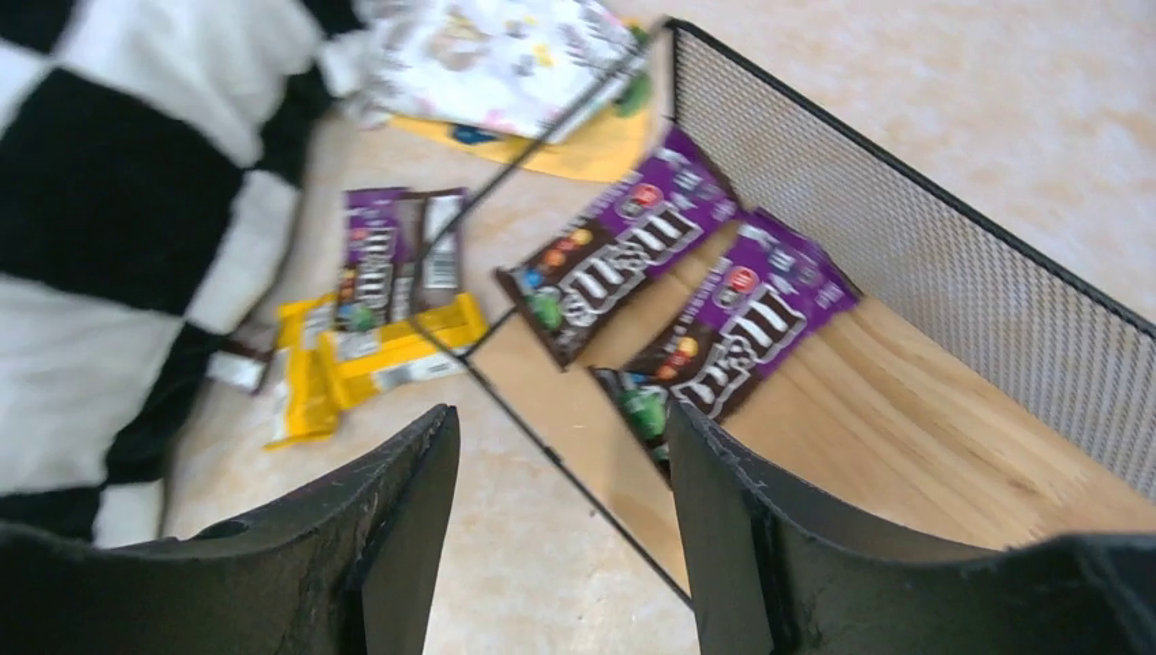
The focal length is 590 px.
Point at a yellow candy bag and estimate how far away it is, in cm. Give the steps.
Location: (307, 410)
Edges: (301, 440), (315, 299)
Apparent span = sqrt((315 - 301)^2 + (440 - 299)^2) = 142 px
Real span ≈ 11.9 cm
Distance from the camera = focal length * real span / apparent span = 590 * 11.9 / 142 = 49.4 cm
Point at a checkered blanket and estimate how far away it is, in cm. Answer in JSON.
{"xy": [166, 94], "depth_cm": 43.7}
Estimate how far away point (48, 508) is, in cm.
40.9
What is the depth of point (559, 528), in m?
0.424
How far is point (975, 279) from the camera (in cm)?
20.4
